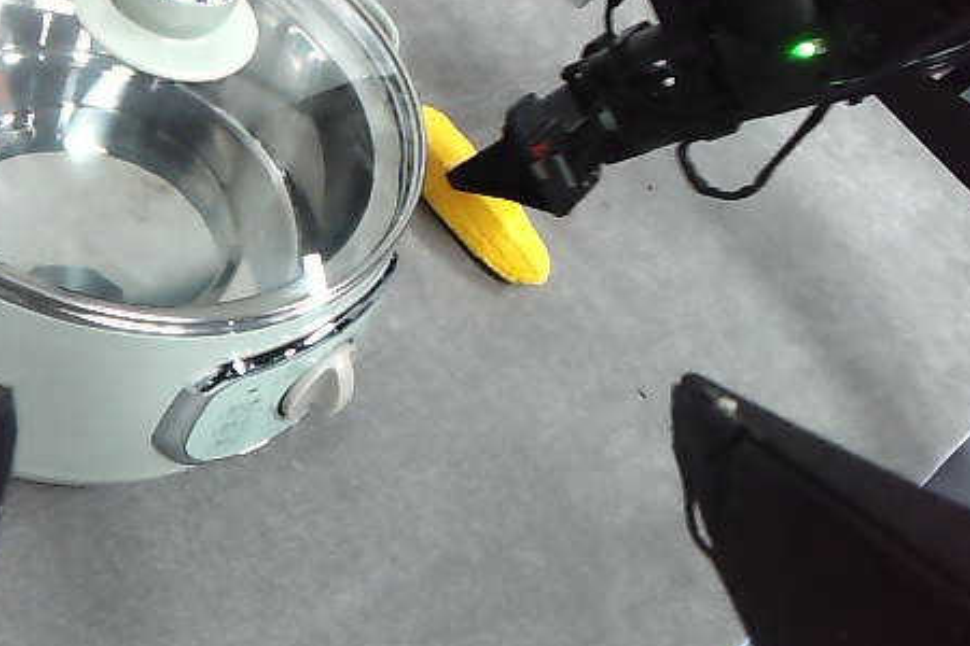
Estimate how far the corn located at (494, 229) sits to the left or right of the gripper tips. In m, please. Measured left/right from the fingertips, the corn located at (494, 229) sits 0.086 m right.
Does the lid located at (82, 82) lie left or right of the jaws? In the photo, the lid located at (82, 82) is found to the left of the gripper.
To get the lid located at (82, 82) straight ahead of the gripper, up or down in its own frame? In the gripper's frame, the vertical direction toward the lid located at (82, 82) is down.
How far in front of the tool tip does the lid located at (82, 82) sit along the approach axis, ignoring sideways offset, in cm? The approach-axis offset between the TCP and the lid located at (82, 82) is 33.9 cm.
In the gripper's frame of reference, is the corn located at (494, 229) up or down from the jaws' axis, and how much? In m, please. In gripper coordinates, the vertical correction needed to align with the corn located at (494, 229) is 0.135 m down.
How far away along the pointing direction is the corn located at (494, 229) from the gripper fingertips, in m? The axial distance from the jaws to the corn located at (494, 229) is 0.413 m.
